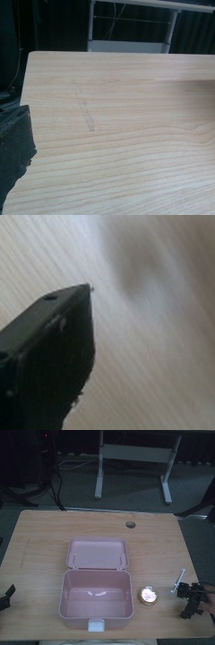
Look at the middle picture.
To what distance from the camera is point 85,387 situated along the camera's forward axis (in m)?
0.147

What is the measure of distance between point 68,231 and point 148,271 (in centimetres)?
2.7

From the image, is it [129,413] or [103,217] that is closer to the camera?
[103,217]

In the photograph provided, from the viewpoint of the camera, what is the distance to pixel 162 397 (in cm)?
14.1

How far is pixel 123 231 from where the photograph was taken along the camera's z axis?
11.7 centimetres

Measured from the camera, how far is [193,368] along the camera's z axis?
0.132 meters

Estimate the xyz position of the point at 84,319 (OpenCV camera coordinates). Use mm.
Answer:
(-5, -1, 95)

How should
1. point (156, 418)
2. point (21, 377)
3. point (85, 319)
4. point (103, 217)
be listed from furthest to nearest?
point (156, 418) > point (103, 217) > point (85, 319) > point (21, 377)

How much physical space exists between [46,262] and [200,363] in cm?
6.1

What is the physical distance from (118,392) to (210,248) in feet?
0.211

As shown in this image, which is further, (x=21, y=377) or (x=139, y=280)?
(x=139, y=280)

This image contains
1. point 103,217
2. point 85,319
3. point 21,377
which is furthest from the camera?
point 103,217

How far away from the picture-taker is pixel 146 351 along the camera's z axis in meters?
0.133

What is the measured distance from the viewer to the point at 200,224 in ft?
0.357

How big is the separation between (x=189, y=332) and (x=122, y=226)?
0.135ft

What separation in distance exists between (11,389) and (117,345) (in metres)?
0.071

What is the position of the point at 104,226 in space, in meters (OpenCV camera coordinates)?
(-0.001, -0.030, 0.118)

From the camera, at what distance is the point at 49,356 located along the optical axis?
0.079 metres

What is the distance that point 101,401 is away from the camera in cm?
14.9

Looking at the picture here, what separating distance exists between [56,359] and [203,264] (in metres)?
0.057

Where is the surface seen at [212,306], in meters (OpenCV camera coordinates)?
(0.034, -0.005, 0.119)

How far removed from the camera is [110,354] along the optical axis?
138mm

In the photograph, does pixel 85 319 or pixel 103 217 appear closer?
pixel 85 319
